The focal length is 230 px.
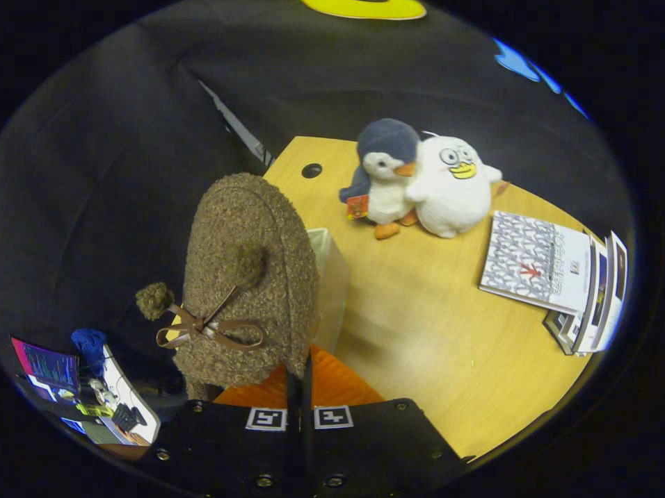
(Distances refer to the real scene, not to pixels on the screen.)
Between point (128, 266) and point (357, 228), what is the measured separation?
851 millimetres

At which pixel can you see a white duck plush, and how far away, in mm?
(453, 187), 304 mm

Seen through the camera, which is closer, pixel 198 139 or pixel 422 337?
pixel 422 337

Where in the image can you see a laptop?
(49, 371)

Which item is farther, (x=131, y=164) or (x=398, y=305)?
(x=131, y=164)

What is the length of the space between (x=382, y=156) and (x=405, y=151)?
0.108 ft

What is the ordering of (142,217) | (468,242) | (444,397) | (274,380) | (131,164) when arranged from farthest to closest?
(142,217) > (131,164) > (468,242) > (444,397) > (274,380)

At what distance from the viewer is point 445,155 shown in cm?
29.5

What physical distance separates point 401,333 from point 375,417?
1.094 feet

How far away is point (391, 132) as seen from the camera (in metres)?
0.264

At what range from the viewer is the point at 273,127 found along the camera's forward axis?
72.0cm

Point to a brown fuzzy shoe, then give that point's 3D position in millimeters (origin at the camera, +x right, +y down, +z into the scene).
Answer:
[247,277], at (-43, 17, 110)

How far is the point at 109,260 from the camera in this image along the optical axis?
0.537 m

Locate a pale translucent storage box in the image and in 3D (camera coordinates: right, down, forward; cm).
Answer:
(333,277), at (0.2, 4.5, 31.2)

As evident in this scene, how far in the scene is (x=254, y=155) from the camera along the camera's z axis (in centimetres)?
94.3

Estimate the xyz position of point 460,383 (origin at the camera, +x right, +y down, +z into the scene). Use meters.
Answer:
(0.240, 0.264, 0.287)

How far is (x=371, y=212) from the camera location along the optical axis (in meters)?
0.393

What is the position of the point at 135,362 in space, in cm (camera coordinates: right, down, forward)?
(-103.1, 71.0, 72.7)

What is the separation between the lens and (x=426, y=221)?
1.243 feet

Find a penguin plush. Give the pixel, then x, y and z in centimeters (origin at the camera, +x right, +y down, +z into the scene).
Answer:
(383, 176), at (7.7, -12.1, 31.4)

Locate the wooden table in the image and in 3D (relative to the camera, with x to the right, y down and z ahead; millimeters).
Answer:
(438, 346), at (191, 187, 332)

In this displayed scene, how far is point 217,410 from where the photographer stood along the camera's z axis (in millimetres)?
55

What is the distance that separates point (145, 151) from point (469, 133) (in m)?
0.947
